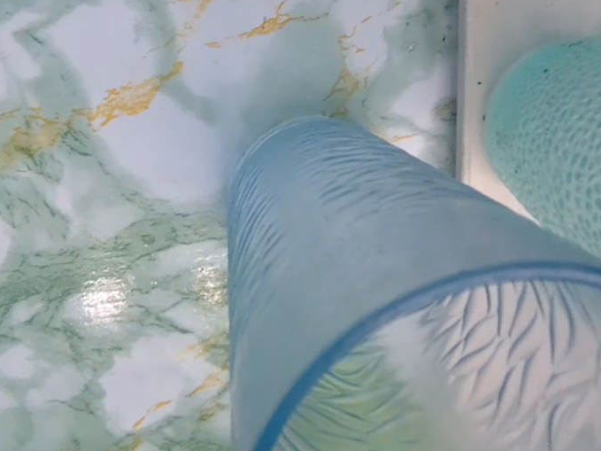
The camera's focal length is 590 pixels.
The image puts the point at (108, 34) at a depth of 19 cm.
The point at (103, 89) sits 20 cm from the camera.
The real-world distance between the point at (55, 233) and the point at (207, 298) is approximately 6 cm.
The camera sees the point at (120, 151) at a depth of 21 cm.
